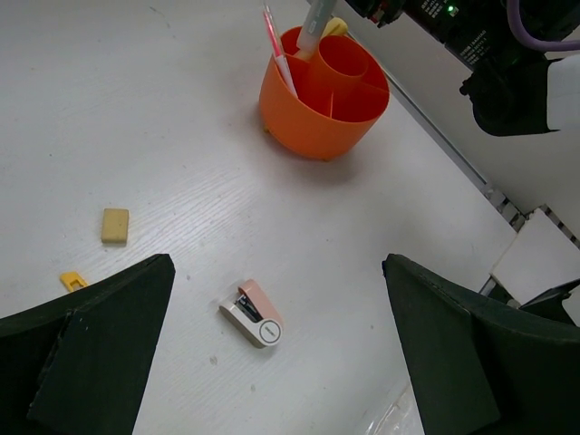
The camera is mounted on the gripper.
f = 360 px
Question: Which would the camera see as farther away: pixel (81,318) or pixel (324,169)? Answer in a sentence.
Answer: Pixel (324,169) is further away.

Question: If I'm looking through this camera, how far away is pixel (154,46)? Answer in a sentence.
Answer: I'd say 45.8 centimeters.

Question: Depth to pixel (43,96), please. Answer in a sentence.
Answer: Pixel (43,96) sits about 38.0 centimeters away.

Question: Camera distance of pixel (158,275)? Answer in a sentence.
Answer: That's 13.4 centimeters.

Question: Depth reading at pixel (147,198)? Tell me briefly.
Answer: 37.4 centimeters.

